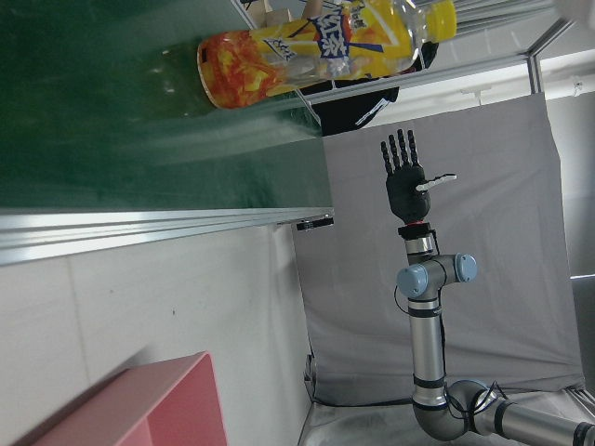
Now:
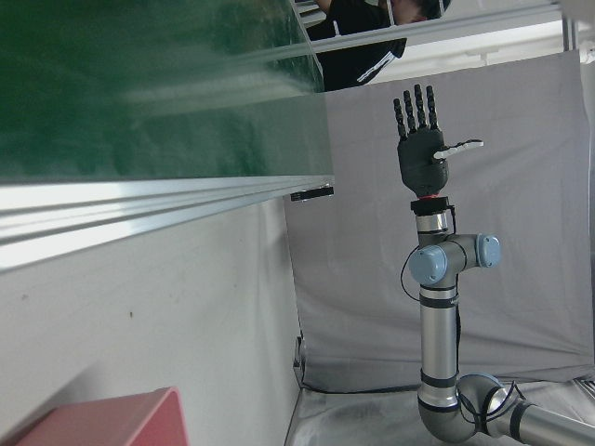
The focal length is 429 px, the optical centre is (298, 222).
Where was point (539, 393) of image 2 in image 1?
[532, 401]
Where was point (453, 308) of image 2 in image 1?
[436, 317]
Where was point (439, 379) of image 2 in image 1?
[428, 381]
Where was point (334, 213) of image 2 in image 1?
[337, 241]
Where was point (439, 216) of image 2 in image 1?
[424, 239]
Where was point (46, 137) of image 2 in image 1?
[175, 192]
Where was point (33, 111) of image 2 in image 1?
[172, 182]
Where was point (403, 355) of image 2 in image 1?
[405, 370]
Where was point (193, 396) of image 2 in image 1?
[218, 384]
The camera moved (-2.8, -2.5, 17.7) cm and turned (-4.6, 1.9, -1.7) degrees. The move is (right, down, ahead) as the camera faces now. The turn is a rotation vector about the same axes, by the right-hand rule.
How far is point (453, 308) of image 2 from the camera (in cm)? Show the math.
In image 1: (436, 317)
Lens distortion: small
Corrected for the turn = (436, 317) rotated by (4.6, -1.9, 1.7) degrees = (416, 284)
Shift in x = 416 - 453 = -37 px
Pixels from centre = 416 - 298 = 118 px
Depth = (focal length · move right - pixels from centre · move ahead) / shift = (429 · (-2.8) - 118 · 17.7) / (-37) = (-1201.2 - 2088.6) / (-37) = -3289.8 / (-37) = 88.9 cm
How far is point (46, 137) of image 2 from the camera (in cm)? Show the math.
In image 1: (175, 192)
Lens distortion: small
Corrected for the turn = (175, 192) rotated by (4.6, -1.9, 1.7) degrees = (160, 153)
Shift in x = 160 - 46 = 114 px
Pixels from centre = 160 - 298 = -138 px
Depth = (focal length · move right - pixels from centre · move ahead) / shift = (429 · (-2.8) - (-138) · 17.7) / 114 = (-1201.2 - (-2442.6)) / 114 = 1241.4 / 114 = 10.9 cm
